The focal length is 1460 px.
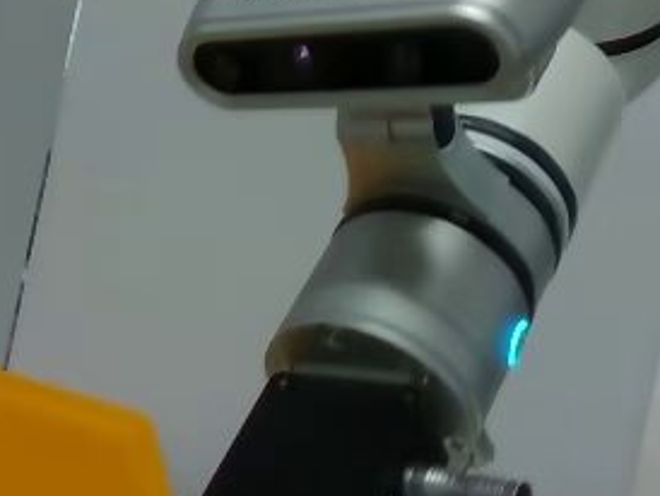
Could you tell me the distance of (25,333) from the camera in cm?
93.8

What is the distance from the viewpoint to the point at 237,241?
0.934 metres

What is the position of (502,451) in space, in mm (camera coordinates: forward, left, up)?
(932, -104, -125)

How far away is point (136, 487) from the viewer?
1.741 ft

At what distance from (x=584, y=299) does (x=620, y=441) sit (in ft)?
0.291

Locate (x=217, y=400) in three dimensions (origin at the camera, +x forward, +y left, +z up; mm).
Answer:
(935, 71, -98)

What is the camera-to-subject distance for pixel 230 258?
93.4 centimetres

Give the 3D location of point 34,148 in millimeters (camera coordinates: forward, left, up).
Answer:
(914, 186, 63)

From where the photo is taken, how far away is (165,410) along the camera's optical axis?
936mm

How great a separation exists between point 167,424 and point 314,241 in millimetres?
150

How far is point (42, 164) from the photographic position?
0.926 meters

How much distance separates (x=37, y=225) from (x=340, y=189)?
197 millimetres

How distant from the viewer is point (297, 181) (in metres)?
0.933

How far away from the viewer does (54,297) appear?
36.87 inches

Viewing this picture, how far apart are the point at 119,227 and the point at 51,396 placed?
0.391 meters

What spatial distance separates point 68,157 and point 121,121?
0.042 meters

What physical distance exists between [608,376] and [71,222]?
0.347 metres

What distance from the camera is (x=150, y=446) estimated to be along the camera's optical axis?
1.760ft
